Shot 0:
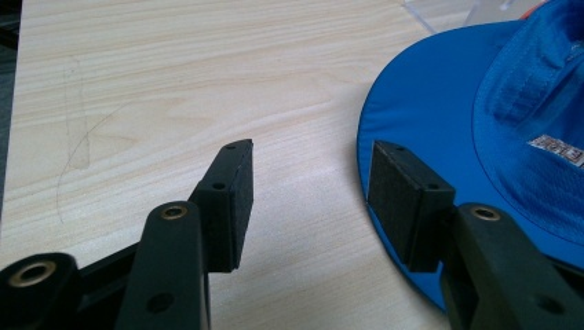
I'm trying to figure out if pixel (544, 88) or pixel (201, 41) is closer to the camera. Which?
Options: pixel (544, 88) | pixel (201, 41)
pixel (544, 88)
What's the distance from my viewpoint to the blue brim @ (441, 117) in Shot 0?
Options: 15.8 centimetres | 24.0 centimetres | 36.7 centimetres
15.8 centimetres
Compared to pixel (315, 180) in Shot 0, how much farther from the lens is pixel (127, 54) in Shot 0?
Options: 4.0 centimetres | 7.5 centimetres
4.0 centimetres
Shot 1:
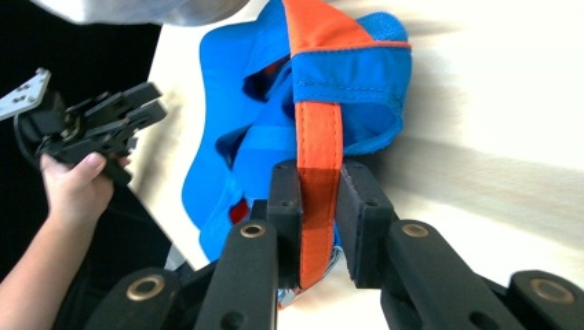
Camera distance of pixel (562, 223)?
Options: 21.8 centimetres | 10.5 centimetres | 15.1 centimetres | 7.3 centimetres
10.5 centimetres
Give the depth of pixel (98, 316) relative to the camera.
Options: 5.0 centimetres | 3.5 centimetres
5.0 centimetres
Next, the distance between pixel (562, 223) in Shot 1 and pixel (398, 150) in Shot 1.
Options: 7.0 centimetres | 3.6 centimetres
7.0 centimetres
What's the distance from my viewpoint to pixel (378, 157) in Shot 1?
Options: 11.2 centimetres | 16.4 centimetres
16.4 centimetres
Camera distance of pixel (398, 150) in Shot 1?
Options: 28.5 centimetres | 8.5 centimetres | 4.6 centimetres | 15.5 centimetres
15.5 centimetres
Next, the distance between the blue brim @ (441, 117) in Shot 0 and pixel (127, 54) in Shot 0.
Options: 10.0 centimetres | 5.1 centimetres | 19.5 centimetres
19.5 centimetres
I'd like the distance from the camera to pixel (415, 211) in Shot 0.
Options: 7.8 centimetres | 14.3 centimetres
7.8 centimetres
